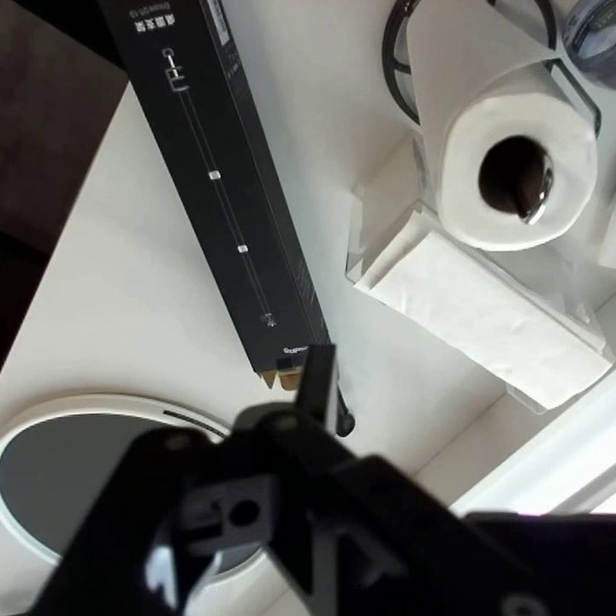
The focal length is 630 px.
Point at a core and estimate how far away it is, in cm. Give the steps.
Pixel: (508, 174)
Opposite edges: (499, 211), (534, 140)
Size in the image = √((534 − 499)² + (211 − 140)²) = 79 px
Actual size ≈ 4.2 cm
Depth = focal length × actual size ÷ size in the image = 630 × 4.2 ÷ 79 = 33.5 cm
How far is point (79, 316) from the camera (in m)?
0.798
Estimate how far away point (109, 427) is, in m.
0.875
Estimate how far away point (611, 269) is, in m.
0.739
